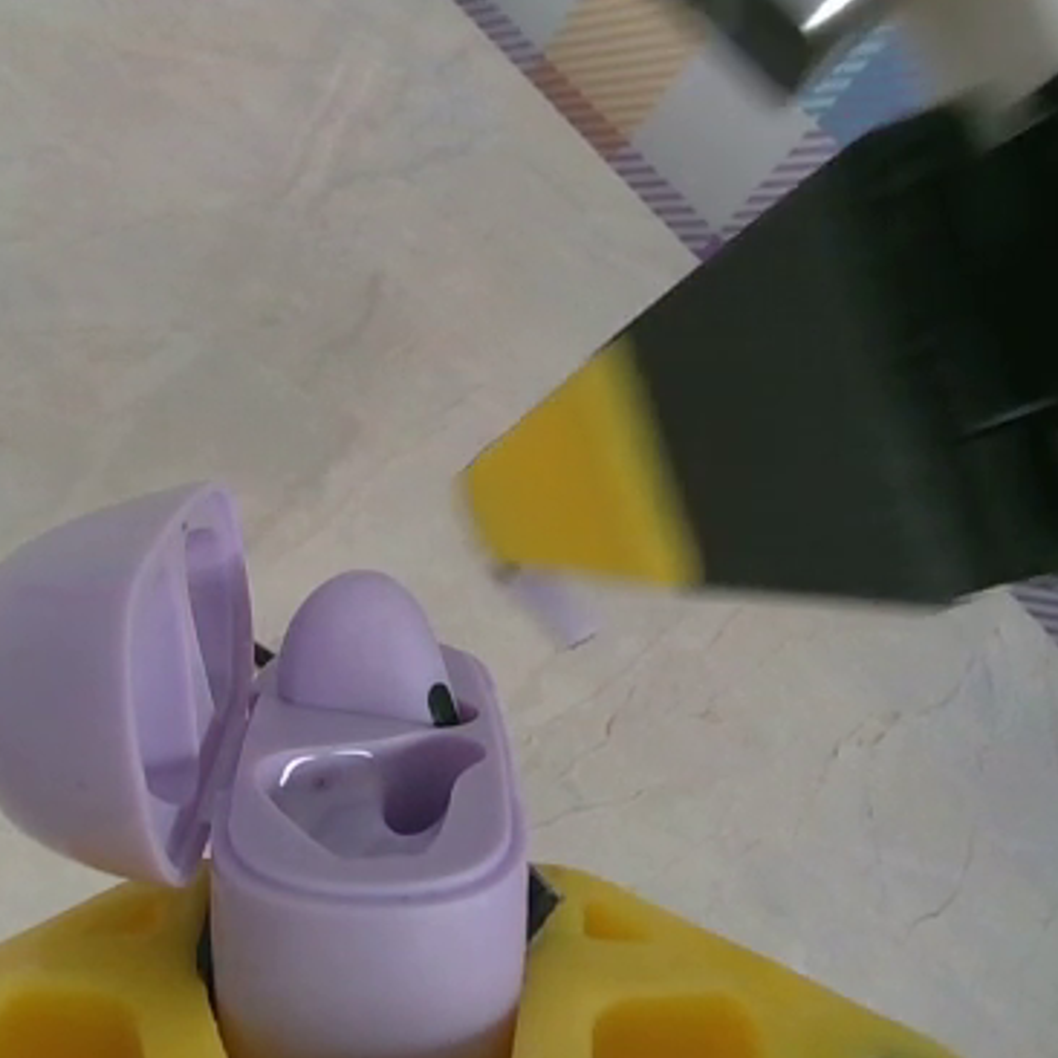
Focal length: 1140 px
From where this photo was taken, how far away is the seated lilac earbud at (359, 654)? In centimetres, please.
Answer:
8.5
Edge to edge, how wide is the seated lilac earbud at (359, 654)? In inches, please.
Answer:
0.5
